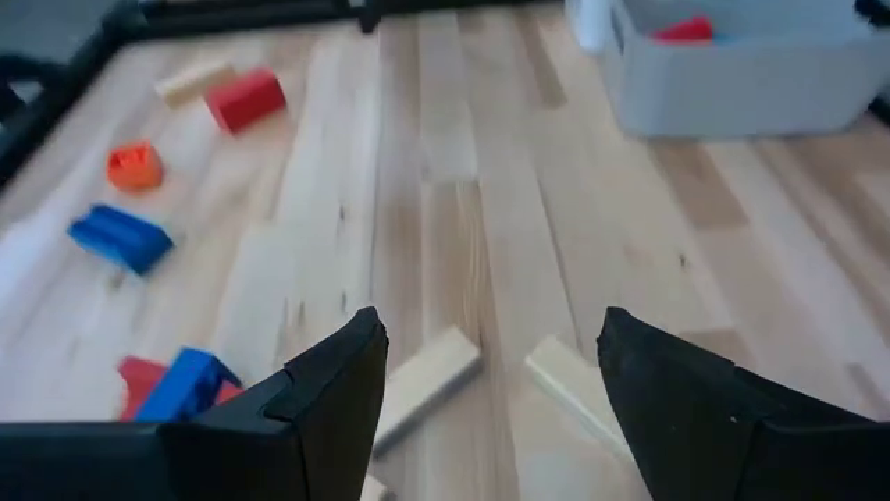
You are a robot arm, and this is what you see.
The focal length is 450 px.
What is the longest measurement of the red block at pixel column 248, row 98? 0.063 meters
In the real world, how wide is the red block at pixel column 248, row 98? 0.038 meters
